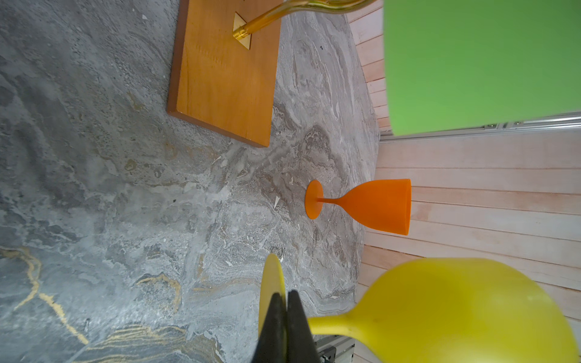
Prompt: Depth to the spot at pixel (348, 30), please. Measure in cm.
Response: Close to 51.6 centimeters.

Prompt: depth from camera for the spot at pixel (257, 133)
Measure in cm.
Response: It's about 24.7 centimeters away.

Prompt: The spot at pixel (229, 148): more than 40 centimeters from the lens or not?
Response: No

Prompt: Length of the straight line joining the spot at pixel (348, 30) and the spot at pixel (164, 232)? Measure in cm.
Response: It's about 59.1 centimeters.

